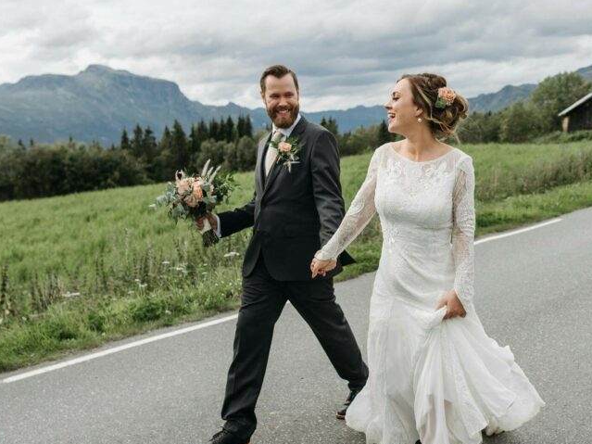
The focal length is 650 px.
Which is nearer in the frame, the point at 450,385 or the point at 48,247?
the point at 450,385

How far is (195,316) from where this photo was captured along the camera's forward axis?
7.27 metres

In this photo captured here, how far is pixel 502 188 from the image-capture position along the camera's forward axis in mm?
16334

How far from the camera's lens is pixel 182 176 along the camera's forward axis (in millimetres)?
4234

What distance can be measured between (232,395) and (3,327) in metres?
4.23

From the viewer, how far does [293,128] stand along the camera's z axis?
418cm

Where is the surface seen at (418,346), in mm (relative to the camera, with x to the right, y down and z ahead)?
(656, 665, 3422)

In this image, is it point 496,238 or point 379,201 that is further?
point 496,238

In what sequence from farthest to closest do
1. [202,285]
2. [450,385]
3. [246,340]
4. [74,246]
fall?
[74,246] → [202,285] → [246,340] → [450,385]

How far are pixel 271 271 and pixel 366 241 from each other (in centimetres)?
694

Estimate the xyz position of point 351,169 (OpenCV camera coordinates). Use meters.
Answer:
(2.64, -2.49, 30.29)

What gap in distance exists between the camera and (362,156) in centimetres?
4118

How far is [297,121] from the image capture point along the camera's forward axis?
4212 millimetres

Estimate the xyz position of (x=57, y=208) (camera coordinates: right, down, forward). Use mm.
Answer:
(-11917, -719, 34094)

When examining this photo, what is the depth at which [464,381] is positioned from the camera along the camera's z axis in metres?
3.39

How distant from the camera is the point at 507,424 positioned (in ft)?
11.9

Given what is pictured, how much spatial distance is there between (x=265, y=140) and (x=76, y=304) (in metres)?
4.66

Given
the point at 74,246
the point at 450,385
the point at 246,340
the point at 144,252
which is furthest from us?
the point at 74,246

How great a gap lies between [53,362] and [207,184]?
2.91 meters

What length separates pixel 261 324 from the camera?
4.16 metres

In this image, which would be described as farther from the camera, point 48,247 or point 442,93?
point 48,247

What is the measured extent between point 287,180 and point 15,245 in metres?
17.5

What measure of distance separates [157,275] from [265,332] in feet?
17.0
